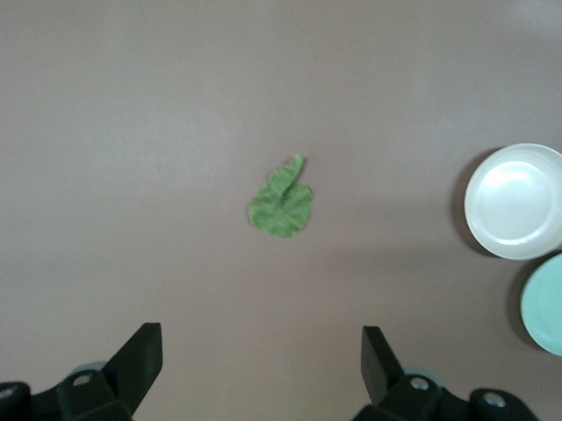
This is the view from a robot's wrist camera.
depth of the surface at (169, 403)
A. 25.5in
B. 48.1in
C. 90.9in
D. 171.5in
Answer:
A.
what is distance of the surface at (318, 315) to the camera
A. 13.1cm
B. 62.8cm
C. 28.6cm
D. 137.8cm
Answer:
B.
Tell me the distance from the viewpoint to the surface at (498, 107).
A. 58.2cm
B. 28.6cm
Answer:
A.
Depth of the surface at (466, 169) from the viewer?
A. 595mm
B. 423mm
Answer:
A.
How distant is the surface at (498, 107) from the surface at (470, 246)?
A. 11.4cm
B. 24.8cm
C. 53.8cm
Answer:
B.
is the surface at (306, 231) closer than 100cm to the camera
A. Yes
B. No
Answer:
A.
